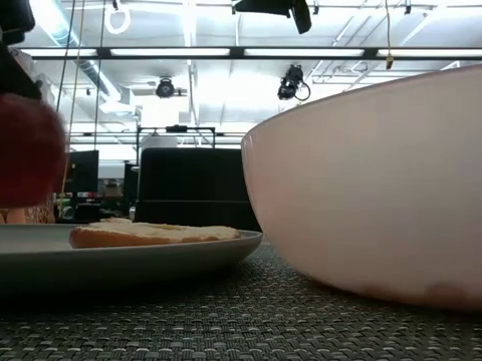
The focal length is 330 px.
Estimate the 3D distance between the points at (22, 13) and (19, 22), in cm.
1.0
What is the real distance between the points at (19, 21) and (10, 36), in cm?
2.2
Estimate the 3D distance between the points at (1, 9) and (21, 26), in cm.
2.5
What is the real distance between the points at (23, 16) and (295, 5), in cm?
37.4
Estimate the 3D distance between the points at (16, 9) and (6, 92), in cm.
10.3
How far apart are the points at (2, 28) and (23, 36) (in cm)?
2.9
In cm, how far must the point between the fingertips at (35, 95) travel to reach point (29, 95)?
0.6
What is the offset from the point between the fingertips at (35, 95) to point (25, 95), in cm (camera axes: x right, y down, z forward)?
-0.5, 0.1, -0.5
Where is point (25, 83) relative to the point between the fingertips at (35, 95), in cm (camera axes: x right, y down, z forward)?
-0.5, -0.8, -0.5
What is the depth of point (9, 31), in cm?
31.3
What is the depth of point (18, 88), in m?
0.249
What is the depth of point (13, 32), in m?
0.324
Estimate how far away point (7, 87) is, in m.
0.250
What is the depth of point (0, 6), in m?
0.292
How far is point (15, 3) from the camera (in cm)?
29.8
